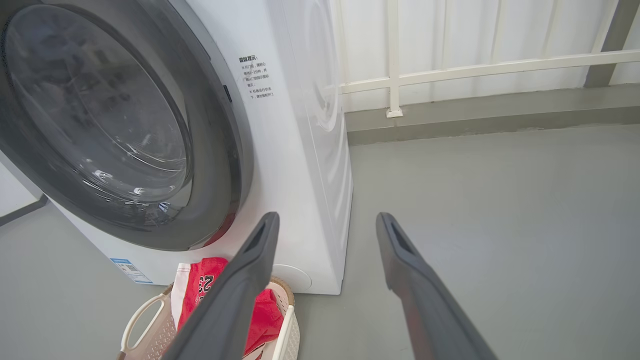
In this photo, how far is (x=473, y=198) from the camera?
0.665m

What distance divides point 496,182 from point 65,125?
0.988 meters

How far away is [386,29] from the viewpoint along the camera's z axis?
0.878m

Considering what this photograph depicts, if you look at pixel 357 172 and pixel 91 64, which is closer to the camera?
pixel 91 64

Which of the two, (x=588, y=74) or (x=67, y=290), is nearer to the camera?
(x=67, y=290)

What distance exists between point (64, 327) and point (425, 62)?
138.5 centimetres

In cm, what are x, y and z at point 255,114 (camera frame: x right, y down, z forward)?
(-7.6, -7.6, 29.0)

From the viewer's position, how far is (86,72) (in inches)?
12.61

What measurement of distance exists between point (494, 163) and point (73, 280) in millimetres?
1340

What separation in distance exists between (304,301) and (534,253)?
502 mm

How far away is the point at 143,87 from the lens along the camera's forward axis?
315mm

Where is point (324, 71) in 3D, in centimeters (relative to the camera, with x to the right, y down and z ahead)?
(1.0, -19.6, 44.8)

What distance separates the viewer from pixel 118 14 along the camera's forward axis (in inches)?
8.92

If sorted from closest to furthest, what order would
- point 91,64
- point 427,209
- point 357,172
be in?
1. point 91,64
2. point 427,209
3. point 357,172

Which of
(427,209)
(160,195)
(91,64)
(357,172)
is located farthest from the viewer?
(357,172)

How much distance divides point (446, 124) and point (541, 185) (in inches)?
14.38

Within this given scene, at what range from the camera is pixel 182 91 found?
25.9 cm

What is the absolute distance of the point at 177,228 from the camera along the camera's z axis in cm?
39.4

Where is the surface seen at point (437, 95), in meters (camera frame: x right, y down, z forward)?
(0.505, -0.354, 1.034)

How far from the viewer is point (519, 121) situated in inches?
33.86

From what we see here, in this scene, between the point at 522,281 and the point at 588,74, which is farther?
the point at 588,74

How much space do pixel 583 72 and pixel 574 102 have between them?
18.4 centimetres

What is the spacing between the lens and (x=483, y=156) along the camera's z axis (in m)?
0.798
